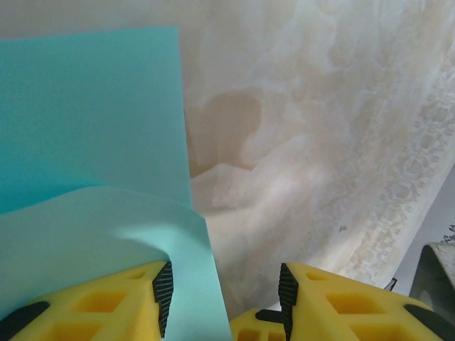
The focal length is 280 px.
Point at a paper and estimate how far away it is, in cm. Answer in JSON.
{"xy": [92, 101], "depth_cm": 5.7}
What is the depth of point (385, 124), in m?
0.18
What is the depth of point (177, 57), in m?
0.07
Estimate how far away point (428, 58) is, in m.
0.18
